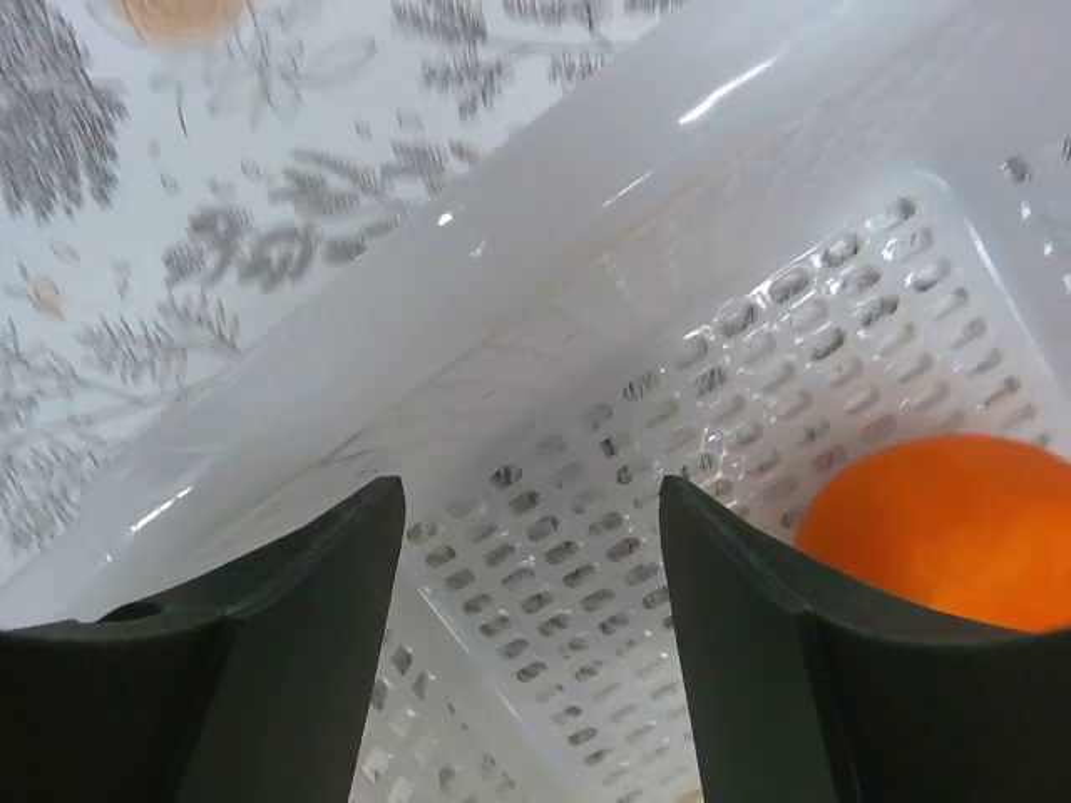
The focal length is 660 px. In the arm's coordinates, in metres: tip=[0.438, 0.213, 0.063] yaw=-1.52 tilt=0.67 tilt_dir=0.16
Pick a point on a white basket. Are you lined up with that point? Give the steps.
White basket: pixel (772, 258)
Spot straight below the gripper: (546, 441)
Error right in the image ≈ 0.062 m
Error up in the image ≈ 0.054 m
Image right, in the arm's axes = (cos(yaw), sin(yaw)) = (cos(-1.52), sin(-1.52)) = (0.051, -0.999)
Image up, in the arm's axes = (-sin(yaw), cos(yaw)) = (0.999, 0.051)
Move = error right · image right + error up · image up = 0.062 · (0.051, -0.999) + 0.054 · (0.999, 0.051) = (0.057, -0.059) m
New position = tip + move = (0.438, 0.213) + (0.057, -0.059) = (0.495, 0.154) m
Distance to move = √(0.057² + (-0.059)²) = 0.082 m
Lined up (within 0.02 m)? 0.082 ≥ 0.02, so no
